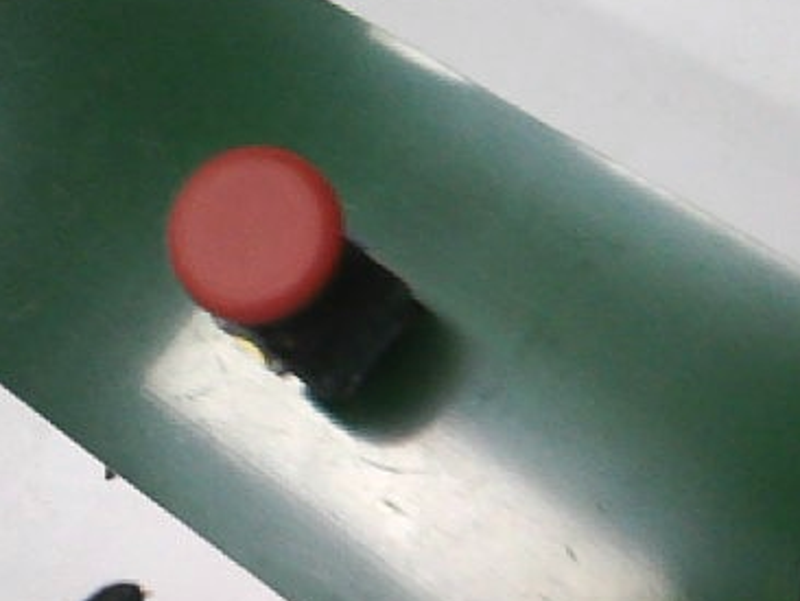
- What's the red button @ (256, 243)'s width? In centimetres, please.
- 3.7 centimetres.
